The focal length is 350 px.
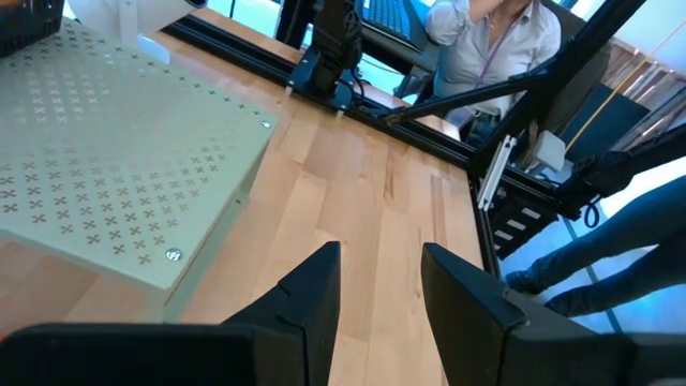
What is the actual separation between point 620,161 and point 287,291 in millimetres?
828

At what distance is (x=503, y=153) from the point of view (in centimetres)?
67.6

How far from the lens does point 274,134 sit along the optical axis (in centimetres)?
57.0

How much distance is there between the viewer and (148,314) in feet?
1.056

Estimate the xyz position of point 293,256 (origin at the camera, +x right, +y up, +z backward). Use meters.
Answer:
(-0.066, -0.075, -0.430)

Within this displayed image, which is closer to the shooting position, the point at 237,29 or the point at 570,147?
the point at 237,29

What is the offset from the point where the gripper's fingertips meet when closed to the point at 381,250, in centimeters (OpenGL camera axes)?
(4.0, -5.8, -38.8)

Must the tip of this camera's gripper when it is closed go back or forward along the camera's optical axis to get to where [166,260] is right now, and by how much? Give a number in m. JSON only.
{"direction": "forward", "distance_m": 0.122}

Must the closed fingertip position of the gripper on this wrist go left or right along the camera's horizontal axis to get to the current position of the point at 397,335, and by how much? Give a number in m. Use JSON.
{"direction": "right", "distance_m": 0.051}

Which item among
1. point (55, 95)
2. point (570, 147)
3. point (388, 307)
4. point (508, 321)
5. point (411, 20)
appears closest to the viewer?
point (508, 321)

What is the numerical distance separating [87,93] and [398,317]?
0.398 m

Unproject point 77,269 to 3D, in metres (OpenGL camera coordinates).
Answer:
(-0.252, -0.069, -0.323)

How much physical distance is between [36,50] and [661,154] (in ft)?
3.105

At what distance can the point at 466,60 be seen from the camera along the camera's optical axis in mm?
1102

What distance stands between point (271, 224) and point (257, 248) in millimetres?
42

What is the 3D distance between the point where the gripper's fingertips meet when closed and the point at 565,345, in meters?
0.066

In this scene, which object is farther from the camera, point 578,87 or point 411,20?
point 578,87

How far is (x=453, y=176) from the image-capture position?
0.715 metres

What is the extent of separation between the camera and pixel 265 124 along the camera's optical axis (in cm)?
36.4

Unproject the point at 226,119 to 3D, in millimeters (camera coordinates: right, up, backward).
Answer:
(-117, 75, -338)

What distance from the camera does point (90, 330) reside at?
35 mm

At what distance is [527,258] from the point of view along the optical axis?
1980 millimetres

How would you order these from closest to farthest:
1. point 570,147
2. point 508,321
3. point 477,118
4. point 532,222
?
point 508,321
point 532,222
point 477,118
point 570,147

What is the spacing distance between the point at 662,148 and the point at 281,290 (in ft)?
2.801

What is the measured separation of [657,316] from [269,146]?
9.048 ft

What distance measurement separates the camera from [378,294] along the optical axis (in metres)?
0.446

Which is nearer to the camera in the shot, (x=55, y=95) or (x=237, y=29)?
(x=55, y=95)
